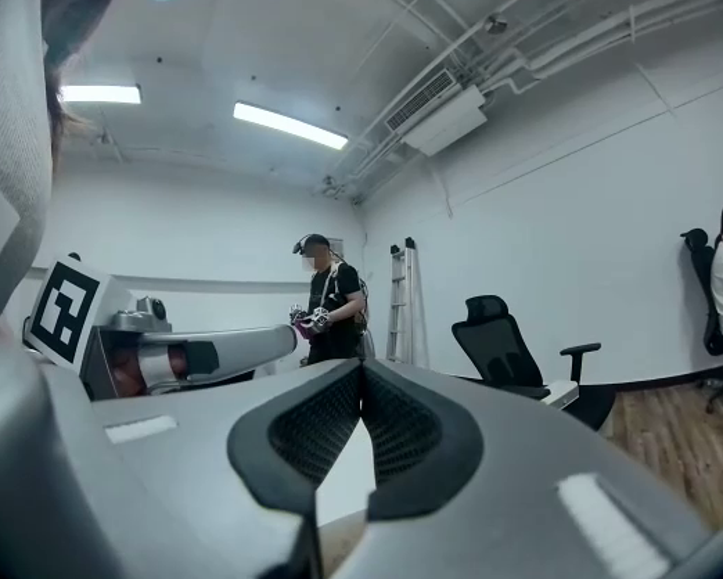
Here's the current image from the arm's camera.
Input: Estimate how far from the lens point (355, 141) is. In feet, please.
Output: 6.5 feet
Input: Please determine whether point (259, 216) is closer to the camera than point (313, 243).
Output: nope
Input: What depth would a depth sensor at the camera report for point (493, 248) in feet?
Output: 5.9 feet
